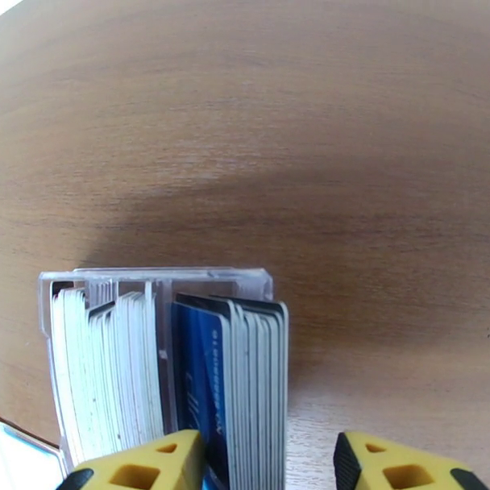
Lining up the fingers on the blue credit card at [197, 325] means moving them 0.026 m to the left and 0.027 m up.
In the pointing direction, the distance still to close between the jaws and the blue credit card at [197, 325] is 0.017 m.
